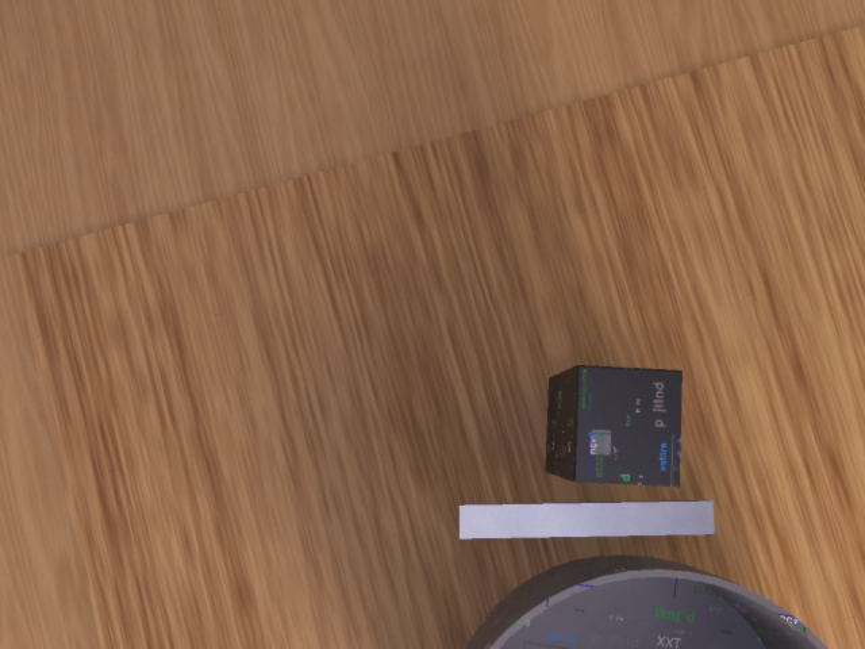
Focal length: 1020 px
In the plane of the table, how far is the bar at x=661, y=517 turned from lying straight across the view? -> 1°
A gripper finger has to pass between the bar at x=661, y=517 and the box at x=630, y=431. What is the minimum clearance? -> 11 mm
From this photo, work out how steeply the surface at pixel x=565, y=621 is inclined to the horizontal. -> 0°
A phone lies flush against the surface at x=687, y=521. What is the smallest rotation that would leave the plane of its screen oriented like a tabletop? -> 0°
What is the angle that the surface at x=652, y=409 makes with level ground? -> 0°
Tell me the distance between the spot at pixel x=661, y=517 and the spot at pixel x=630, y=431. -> 99 mm
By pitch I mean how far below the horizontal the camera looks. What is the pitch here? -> 84°
